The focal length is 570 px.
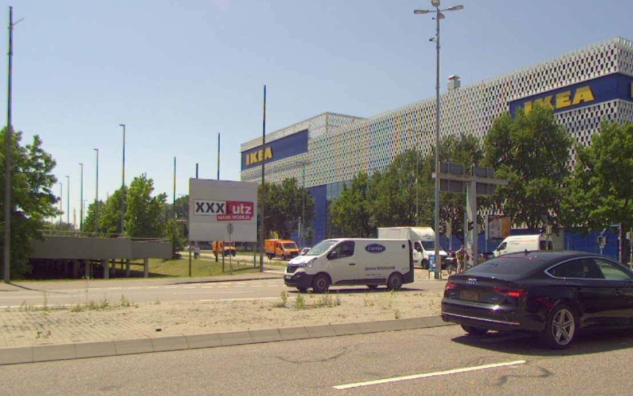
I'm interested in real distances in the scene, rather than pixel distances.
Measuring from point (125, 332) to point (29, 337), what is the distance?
122 cm

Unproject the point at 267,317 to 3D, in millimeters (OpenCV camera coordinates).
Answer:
(-830, 1931, 9384)

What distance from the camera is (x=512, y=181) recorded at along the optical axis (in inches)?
2723

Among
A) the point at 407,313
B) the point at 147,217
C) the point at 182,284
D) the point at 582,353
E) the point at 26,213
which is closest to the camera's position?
the point at 582,353

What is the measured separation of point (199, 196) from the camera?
130 ft

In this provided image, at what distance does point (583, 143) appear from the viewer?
6525 cm

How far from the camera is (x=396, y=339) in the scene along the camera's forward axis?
8.35 metres

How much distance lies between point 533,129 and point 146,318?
69.6m

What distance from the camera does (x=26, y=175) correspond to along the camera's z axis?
29.3 m

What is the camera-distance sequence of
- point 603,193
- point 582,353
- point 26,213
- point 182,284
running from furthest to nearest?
point 603,193 → point 26,213 → point 182,284 → point 582,353

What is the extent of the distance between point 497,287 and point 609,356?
1623 mm

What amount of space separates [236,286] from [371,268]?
5.11m

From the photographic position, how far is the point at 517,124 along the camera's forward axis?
7173 centimetres

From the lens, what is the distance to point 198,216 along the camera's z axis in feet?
130

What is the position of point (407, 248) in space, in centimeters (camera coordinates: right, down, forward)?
(350, 190, 2176)

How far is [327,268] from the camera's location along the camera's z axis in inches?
808

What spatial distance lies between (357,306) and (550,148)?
6464 cm

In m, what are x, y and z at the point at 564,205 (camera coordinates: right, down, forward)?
(27.78, 0.83, 63.87)

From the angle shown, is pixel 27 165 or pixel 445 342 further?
pixel 27 165

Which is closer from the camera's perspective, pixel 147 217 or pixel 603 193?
pixel 603 193

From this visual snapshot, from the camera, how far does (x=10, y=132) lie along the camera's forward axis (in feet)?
95.4

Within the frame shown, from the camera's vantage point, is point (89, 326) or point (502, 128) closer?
point (89, 326)

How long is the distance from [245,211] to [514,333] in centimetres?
3328
